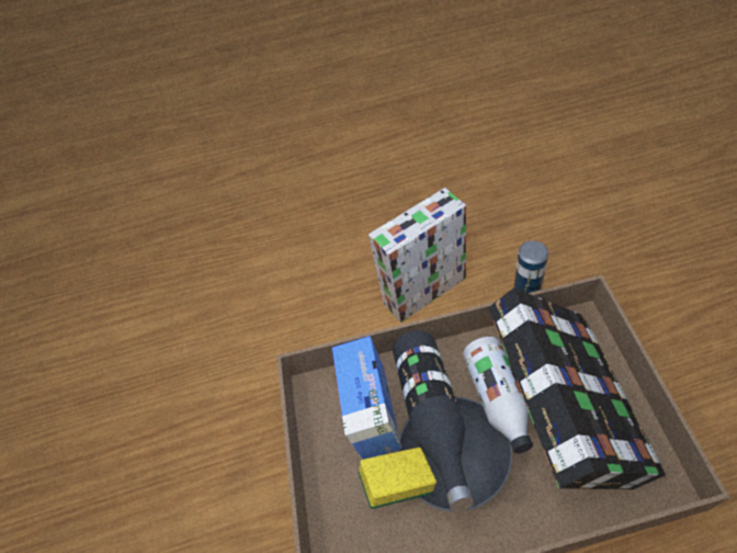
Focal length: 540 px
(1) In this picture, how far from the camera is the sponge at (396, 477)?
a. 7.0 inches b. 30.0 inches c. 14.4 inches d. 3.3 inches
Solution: b
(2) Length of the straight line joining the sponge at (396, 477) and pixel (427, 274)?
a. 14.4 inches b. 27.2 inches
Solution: a
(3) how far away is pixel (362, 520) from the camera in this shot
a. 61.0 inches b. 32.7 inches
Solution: b
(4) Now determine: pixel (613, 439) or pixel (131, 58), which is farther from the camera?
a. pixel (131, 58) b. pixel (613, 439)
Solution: a
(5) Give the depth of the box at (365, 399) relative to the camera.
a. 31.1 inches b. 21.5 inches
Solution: a
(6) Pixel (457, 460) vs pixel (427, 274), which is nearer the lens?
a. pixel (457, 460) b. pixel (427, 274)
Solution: a
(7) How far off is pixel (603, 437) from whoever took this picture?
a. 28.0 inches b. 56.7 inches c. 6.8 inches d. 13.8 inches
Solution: a
